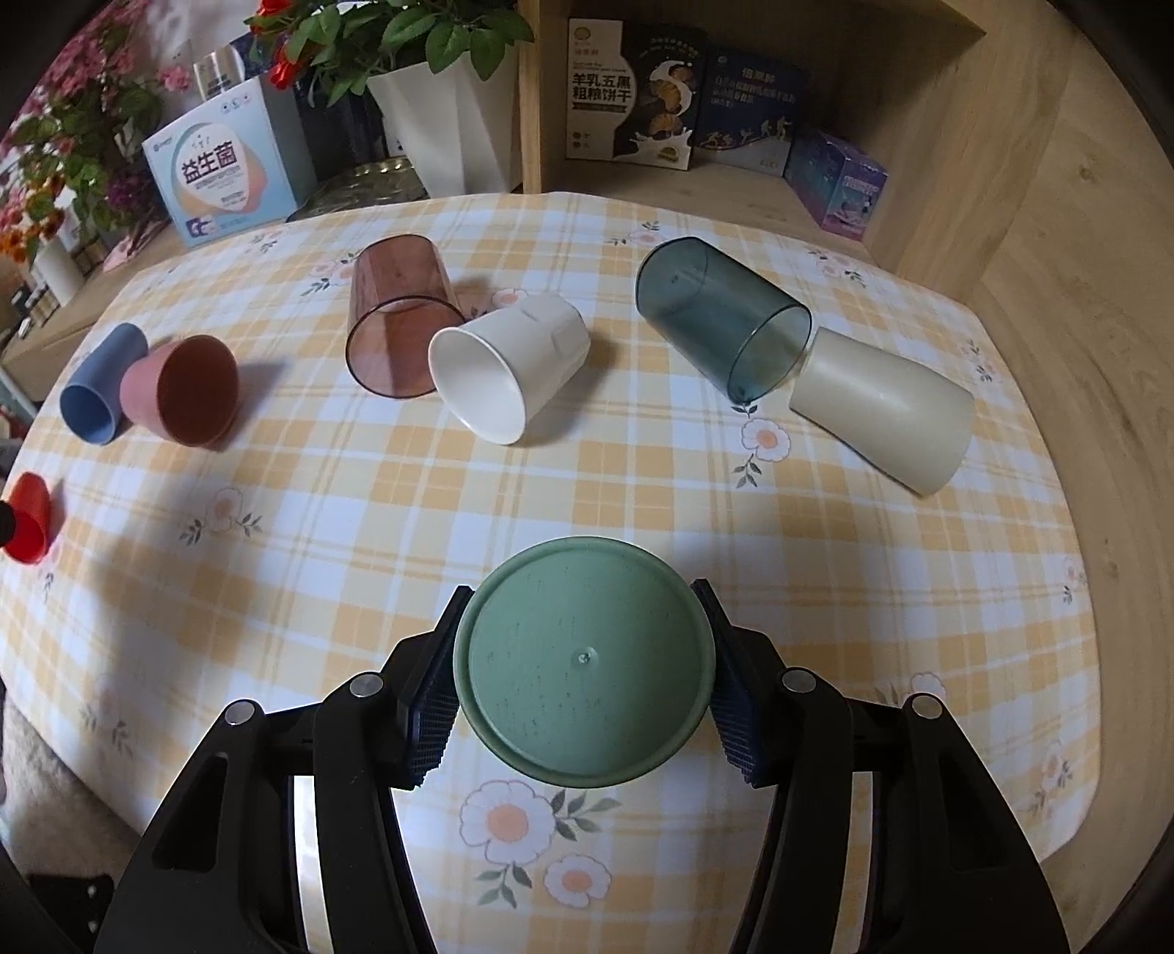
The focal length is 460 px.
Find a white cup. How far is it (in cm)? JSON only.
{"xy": [507, 364], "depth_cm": 18.6}
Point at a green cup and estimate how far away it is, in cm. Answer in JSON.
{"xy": [584, 661], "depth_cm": 8.4}
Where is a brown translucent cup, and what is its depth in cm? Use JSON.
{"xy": [397, 323], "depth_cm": 20.4}
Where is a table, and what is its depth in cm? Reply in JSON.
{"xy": [367, 514], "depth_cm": 20.9}
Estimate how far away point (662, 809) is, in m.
0.147
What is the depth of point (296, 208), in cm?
44.8
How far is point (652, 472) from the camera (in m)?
0.226
